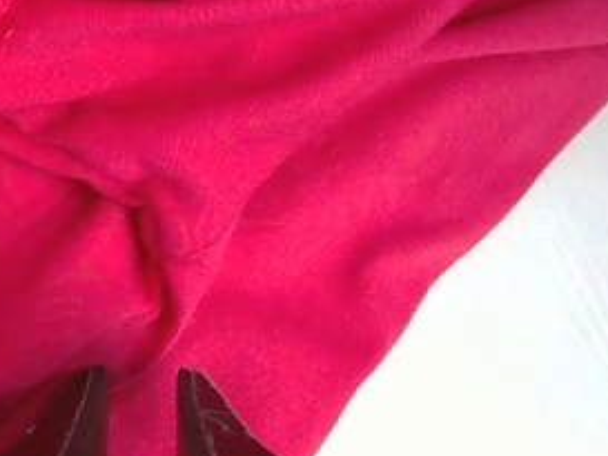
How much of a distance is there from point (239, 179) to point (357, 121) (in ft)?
0.120

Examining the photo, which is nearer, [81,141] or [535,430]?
[81,141]

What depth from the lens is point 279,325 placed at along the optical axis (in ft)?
0.558

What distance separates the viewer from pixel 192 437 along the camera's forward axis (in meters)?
0.113

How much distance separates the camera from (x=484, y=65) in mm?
194

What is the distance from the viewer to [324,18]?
15.7cm

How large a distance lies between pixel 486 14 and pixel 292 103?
0.058m

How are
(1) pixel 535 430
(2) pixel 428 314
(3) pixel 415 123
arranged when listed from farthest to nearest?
(1) pixel 535 430, (2) pixel 428 314, (3) pixel 415 123

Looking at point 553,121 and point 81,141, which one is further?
point 553,121

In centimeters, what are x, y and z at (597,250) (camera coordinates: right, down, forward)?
(7.5, 0.6, 24.2)

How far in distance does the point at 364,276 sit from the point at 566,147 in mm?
76

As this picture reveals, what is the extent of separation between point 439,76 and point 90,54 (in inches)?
3.21

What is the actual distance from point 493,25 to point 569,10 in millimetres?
22

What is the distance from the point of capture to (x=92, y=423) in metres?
0.120

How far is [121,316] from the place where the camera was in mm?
143

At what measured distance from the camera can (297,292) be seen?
0.173m

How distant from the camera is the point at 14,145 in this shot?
0.131 meters

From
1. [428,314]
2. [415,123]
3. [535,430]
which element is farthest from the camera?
[535,430]

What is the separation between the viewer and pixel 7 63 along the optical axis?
122 millimetres

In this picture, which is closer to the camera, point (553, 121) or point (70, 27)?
point (70, 27)

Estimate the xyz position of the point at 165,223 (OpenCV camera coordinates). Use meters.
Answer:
(-0.023, -0.001, 0.141)

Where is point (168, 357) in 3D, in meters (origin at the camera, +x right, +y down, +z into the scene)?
(-0.025, 0.023, 0.155)
